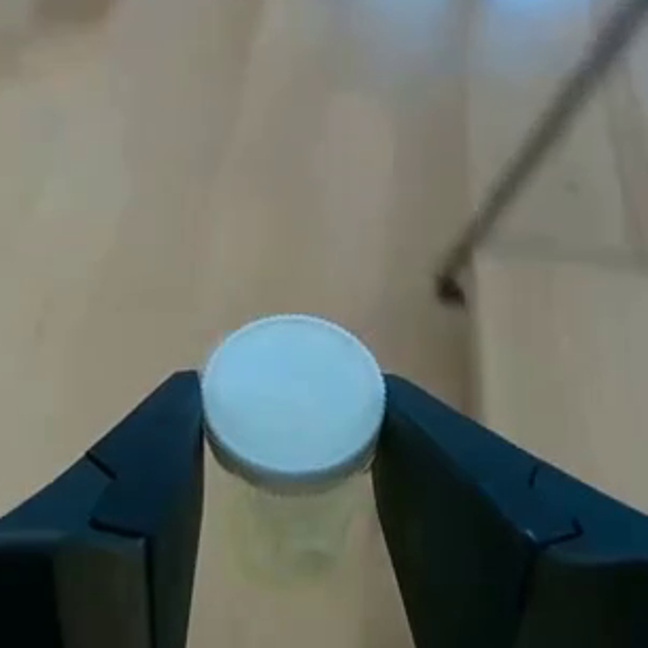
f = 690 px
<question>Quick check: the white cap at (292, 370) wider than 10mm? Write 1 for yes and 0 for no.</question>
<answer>1</answer>
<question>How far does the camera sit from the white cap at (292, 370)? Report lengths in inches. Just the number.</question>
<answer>3.9</answer>
